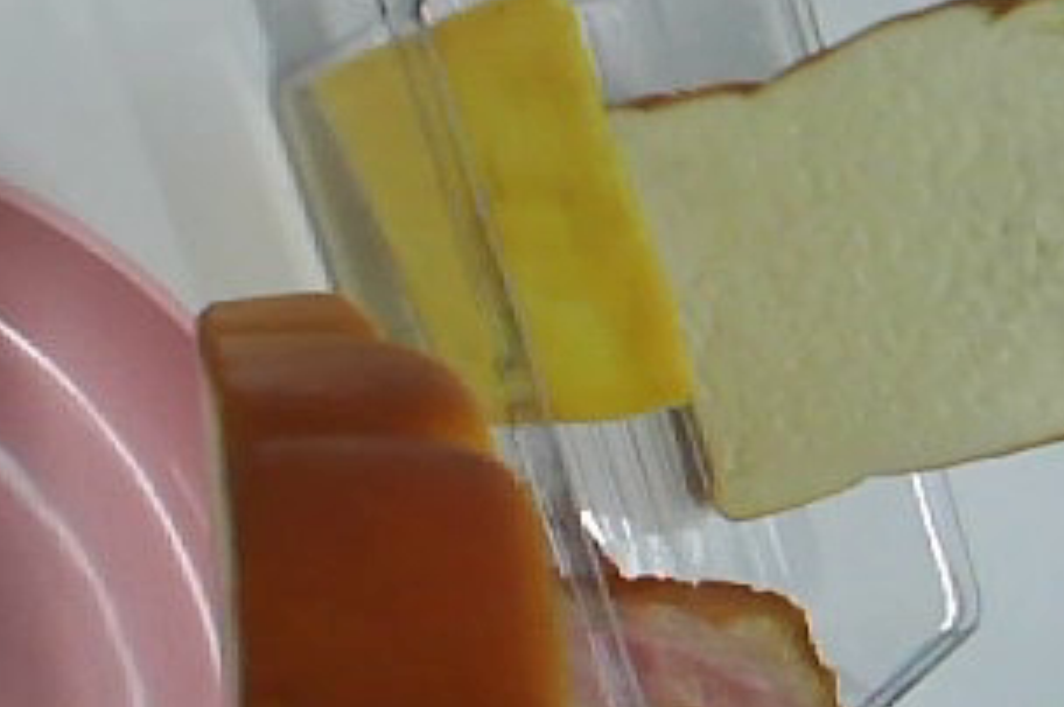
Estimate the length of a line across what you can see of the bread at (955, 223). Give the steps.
Real span ~ 9.9 cm
Edge pixels: (900, 18), (1015, 444)
Span in the image = sqrt((1015 - 900)**2 + (444 - 18)**2) = 441 px
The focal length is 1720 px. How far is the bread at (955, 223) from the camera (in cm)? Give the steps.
Depth = focal length * real span / span in the image = 1720 * 9.9 / 441 = 38.6 cm
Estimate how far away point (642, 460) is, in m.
0.427
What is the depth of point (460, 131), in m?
0.327
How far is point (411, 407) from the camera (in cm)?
11.7
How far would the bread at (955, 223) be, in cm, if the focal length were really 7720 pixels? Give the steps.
Depth = focal length * real span / span in the image = 7720 * 9.9 / 441 = 173.3 cm
